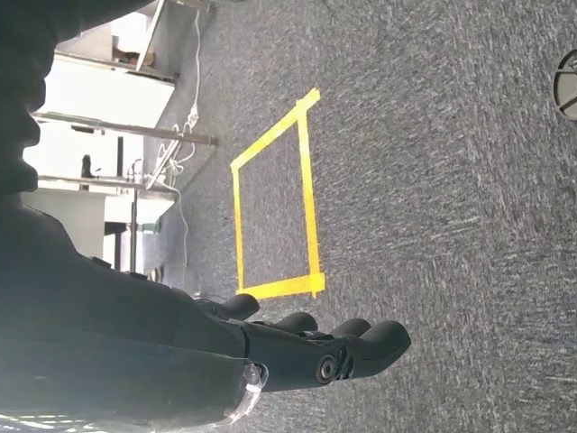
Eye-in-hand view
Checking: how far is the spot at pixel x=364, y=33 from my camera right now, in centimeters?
61.8 cm
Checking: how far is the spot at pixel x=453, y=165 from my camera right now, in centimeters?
46.4 cm
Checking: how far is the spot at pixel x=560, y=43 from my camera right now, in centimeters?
36.8 cm
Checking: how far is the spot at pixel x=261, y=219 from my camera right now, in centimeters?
89.0 cm
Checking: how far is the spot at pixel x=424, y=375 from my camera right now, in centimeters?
48.3 cm
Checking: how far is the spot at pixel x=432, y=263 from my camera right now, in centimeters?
48.4 cm
